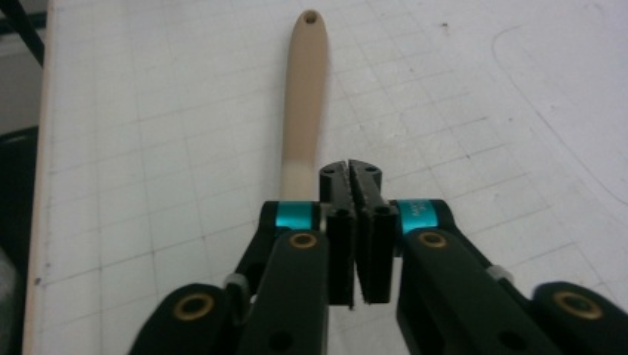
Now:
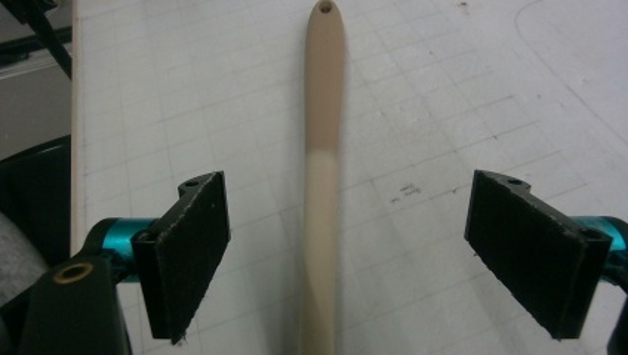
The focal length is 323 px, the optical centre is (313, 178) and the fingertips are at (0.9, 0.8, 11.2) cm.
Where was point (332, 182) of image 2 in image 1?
[306, 194]
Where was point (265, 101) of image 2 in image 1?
[245, 107]
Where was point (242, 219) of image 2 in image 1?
[216, 226]
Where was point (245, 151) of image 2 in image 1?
[221, 157]
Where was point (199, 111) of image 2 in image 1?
[177, 114]
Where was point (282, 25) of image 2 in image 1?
[266, 32]
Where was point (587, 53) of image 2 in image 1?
[556, 82]
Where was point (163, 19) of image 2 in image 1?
[145, 17]
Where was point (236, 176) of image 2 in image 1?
[211, 183]
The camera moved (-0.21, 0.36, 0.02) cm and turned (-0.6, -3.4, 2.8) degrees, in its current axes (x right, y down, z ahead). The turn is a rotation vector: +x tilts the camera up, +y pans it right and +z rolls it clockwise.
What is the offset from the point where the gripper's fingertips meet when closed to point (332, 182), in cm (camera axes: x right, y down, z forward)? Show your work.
Same point in image 1: (306, 194)
Lens distortion: small
Without the rotation = (306, 194) rotated by (0.6, 3.4, -2.8) degrees = (326, 190)
Shift in y = 190 - 182 = 8 px, too small to triangulate
Estimated depth: about 15.4 cm
Right of the camera = (x - centre x) * depth / focal length = (332 - 313) * 15.4 / 323 = 0.9 cm
Down from the camera = (y - centre y) * depth / focal length = (182 - 178) * 15.4 / 323 = 0.2 cm
From the fingertips = (right, down, depth) - fingertips = (0.9, 0.2, 15.4) - (0.9, 0.8, 11.2) = (0.0, -0.6, 4.2) cm
Between the fingers? no
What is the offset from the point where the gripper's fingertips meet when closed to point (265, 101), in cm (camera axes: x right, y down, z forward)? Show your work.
Same point in image 1: (245, 107)
Lens distortion: small
Without the rotation = (245, 107) rotated by (0.6, 3.4, -2.8) degrees = (261, 107)
Shift in y = 107 - 101 = 6 px, too small to triangulate
Estimated depth: about 18.2 cm
Right of the camera = (x - centre x) * depth / focal length = (265 - 313) * 18.2 / 323 = -2.7 cm
Down from the camera = (y - centre y) * depth / focal length = (101 - 178) * 18.2 / 323 = -4.3 cm
From the fingertips = (right, down, depth) - fingertips = (-2.7, -4.3, 18.2) - (0.9, 0.8, 11.2) = (-3.6, -5.1, 7.0) cm
Between the fingers? no
